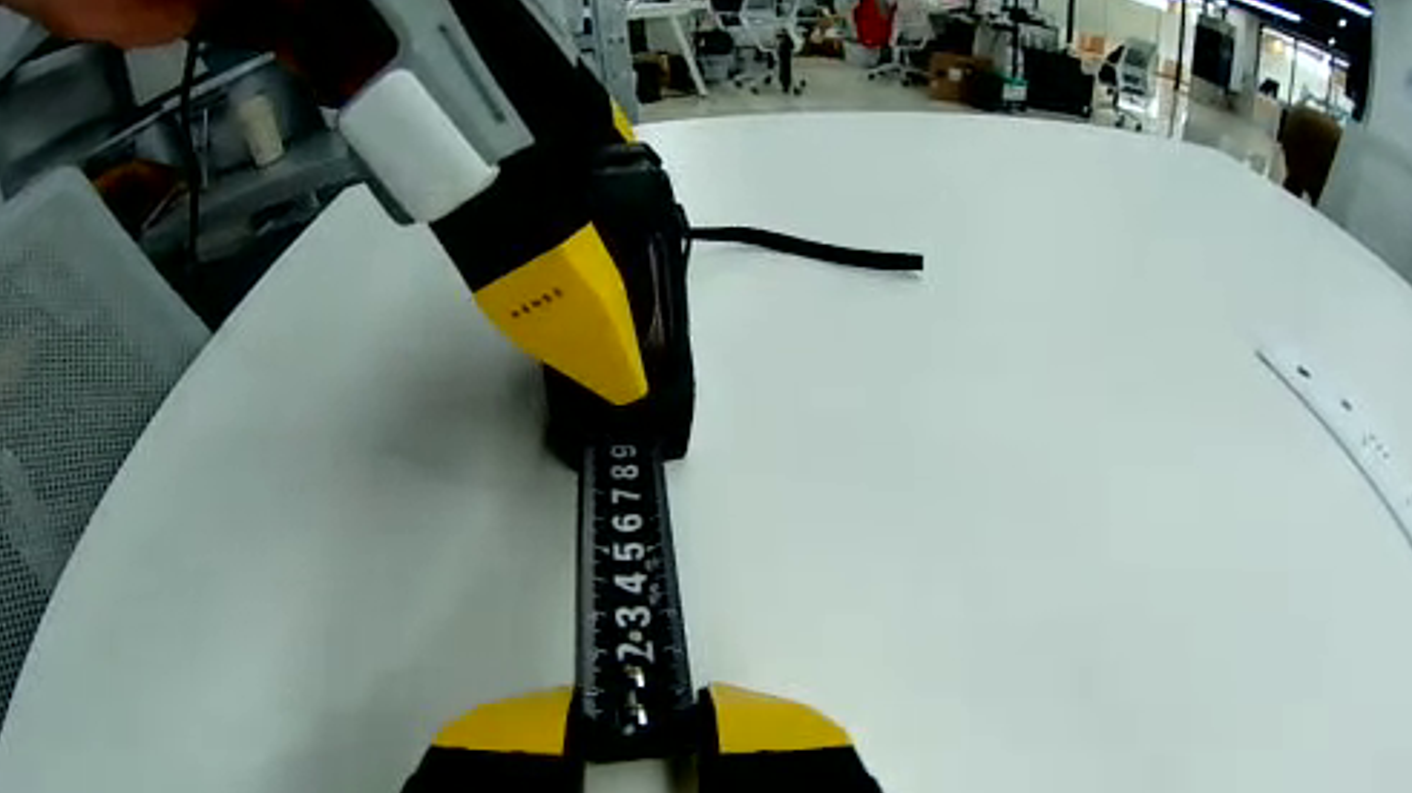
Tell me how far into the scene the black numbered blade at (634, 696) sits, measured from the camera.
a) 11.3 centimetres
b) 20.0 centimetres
a
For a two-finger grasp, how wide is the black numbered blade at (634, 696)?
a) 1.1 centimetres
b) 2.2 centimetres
b
